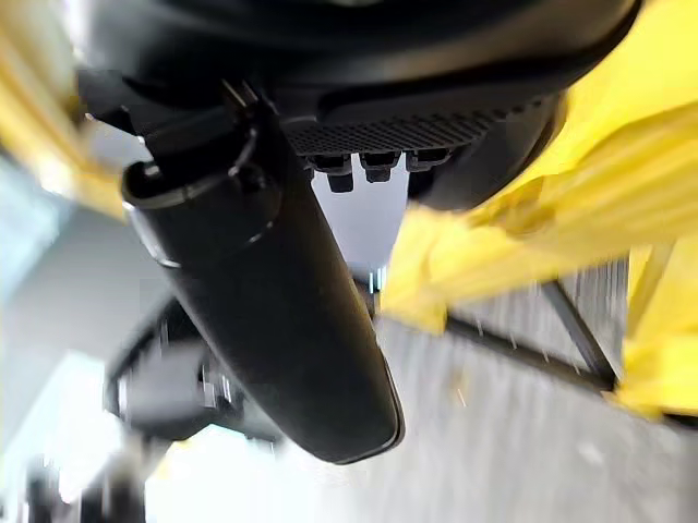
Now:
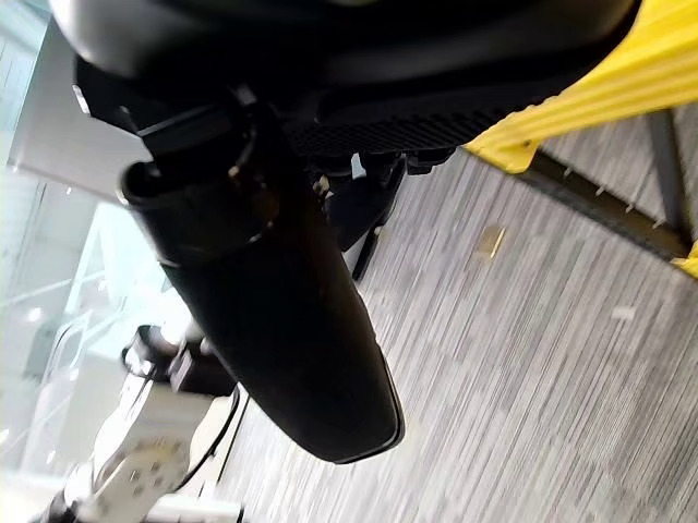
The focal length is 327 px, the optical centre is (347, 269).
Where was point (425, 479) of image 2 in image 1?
out of view
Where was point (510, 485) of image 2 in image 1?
out of view
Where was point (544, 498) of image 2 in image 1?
out of view
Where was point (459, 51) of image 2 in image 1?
on the gripper
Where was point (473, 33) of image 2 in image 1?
on the gripper
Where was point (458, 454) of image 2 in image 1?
out of view
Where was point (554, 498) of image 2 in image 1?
out of view
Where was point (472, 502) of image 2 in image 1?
out of view
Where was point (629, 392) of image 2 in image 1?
out of view
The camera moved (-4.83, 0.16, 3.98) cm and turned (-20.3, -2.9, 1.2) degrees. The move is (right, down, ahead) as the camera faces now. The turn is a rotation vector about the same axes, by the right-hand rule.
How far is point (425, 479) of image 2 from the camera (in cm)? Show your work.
Match in image 1: out of view, so can't triangulate
Estimated depth ~ 101.7 cm
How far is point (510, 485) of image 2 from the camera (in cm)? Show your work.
Match in image 1: out of view, so can't triangulate
Estimated depth ~ 78.1 cm
